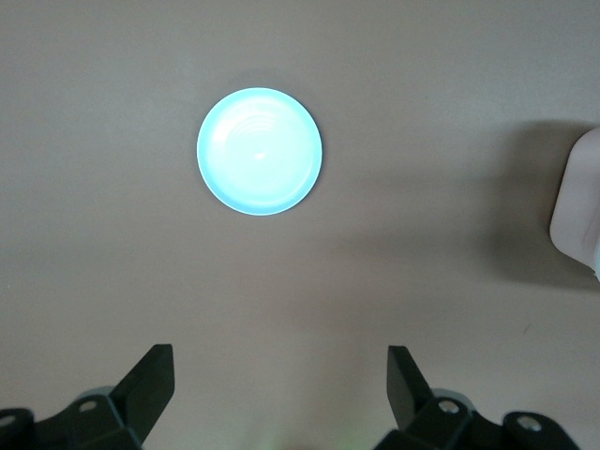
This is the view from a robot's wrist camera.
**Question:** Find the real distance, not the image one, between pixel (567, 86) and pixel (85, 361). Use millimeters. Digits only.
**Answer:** 898

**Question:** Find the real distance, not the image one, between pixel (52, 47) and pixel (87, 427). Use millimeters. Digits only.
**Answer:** 622

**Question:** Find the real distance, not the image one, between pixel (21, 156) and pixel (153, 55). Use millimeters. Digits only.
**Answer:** 265

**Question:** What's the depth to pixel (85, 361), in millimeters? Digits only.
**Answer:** 642

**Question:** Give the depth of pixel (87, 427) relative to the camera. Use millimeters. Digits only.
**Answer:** 94

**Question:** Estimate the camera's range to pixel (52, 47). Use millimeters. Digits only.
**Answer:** 529

